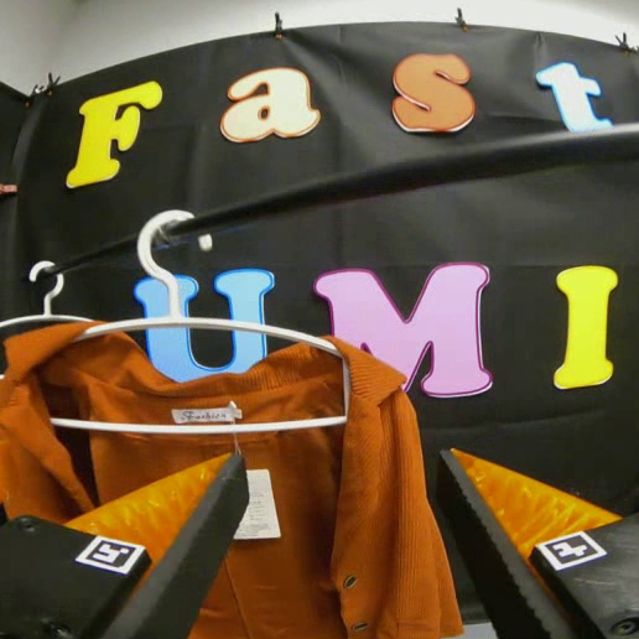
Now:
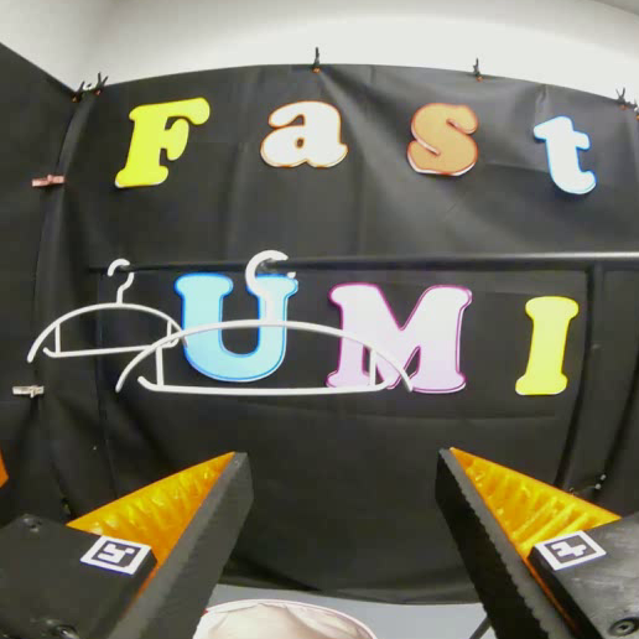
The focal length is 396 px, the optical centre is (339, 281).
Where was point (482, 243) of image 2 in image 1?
[493, 208]
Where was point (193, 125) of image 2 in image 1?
[145, 110]
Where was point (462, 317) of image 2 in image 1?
[480, 300]
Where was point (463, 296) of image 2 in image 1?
[479, 274]
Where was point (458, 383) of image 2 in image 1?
[484, 382]
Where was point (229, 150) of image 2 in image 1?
[186, 132]
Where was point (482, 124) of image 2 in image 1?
[475, 73]
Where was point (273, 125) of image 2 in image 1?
[232, 98]
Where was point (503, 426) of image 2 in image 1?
[540, 428]
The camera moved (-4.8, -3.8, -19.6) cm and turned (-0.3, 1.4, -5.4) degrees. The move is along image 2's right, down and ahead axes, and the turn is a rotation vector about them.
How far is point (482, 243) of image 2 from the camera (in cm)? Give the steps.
Match in image 1: (493, 208)
Lens distortion: too large to triangulate
Depth by eye ≈ 103.1 cm
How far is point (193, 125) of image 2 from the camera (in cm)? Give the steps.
Match in image 1: (145, 110)
Lens distortion: too large to triangulate
Depth by eye ≈ 107.1 cm
